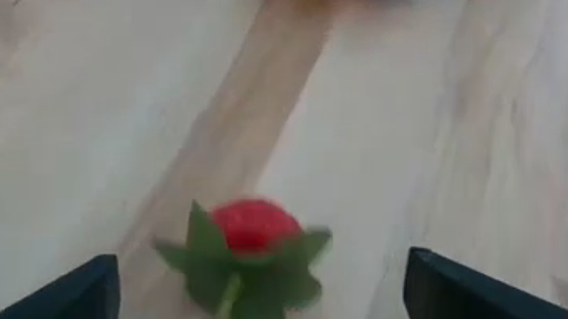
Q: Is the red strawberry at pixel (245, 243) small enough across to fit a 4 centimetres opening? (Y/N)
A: Y
